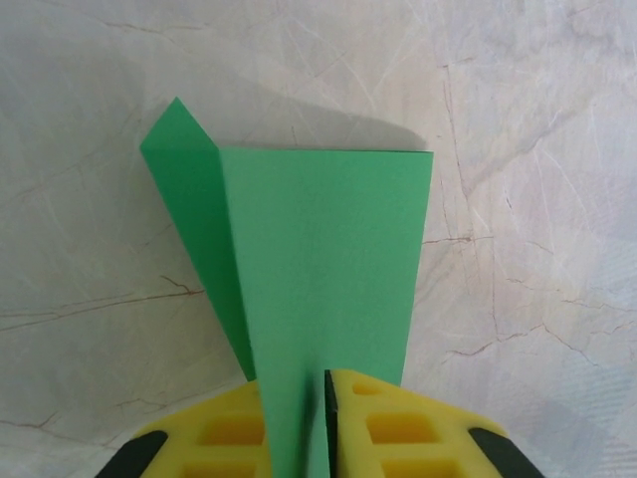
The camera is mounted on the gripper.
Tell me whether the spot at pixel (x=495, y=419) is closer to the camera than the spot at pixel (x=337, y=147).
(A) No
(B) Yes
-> (A)
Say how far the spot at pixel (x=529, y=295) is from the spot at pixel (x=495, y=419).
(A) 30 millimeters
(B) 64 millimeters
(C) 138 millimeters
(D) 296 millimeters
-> (B)
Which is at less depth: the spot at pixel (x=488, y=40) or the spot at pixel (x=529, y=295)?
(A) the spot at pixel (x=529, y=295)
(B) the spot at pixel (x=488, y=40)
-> (B)
